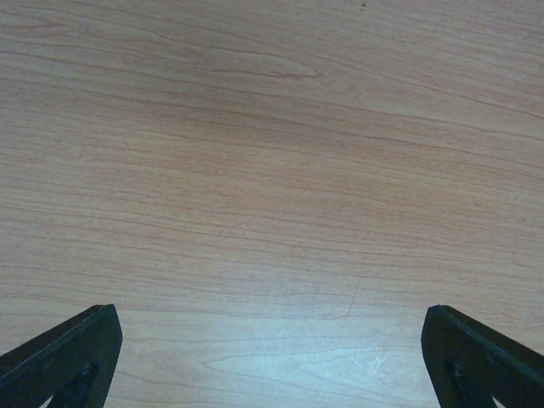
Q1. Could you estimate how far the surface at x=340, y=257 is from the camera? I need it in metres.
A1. That's 0.230 metres.

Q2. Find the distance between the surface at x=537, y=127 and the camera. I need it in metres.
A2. Around 0.242 metres.

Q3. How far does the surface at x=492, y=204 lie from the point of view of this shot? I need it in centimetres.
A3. 24.1 centimetres.

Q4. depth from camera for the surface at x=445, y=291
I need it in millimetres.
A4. The depth is 241 millimetres.

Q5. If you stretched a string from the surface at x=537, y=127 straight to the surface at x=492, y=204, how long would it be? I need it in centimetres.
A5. The distance is about 6.6 centimetres.

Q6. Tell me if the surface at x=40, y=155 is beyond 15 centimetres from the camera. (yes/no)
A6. yes

